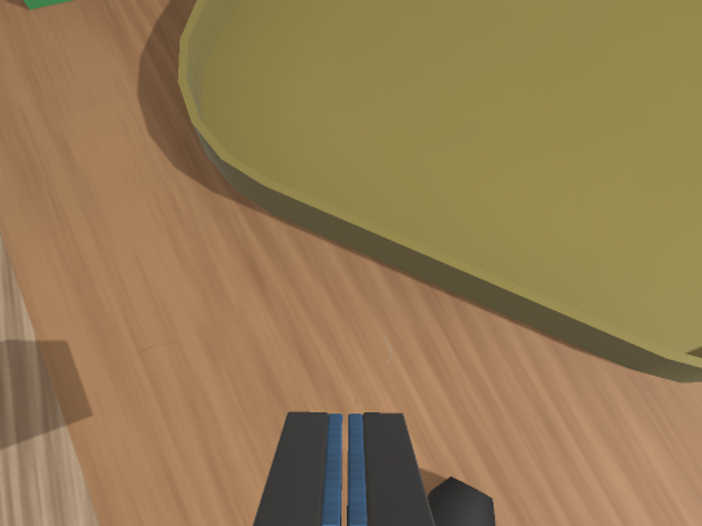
Quick one: depth of point (571, 521), in inches?
Roughly 7.8 inches from the viewpoint.
How distant is point (509, 370) from point (21, 269), in inches?
Best guess: 7.2 inches.
i need the depth for point (509, 370)
[inches]
Roughly 8.4 inches.
how far away is point (571, 521) from point (248, 428)
[inches]
approx 4.4 inches
What is the depth value of point (645, 456), in inches?
8.1 inches from the camera.
What depth does the camera see point (21, 269) at, in inches?
I'd say 8.7 inches.
Estimate how far from the lens point (248, 428) is. [inches]
About 8.1 inches.
